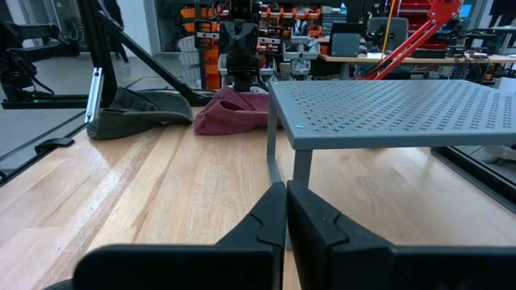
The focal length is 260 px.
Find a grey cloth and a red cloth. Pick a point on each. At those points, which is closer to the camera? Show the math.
Grey cloth: pixel (171, 109), depth ≈ 64.4 cm
Red cloth: pixel (234, 113), depth ≈ 55.8 cm
Depths: 55.8 < 64.4
Answer: red cloth
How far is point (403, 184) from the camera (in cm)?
40.5
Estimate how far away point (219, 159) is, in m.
0.475
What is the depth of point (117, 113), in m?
0.545
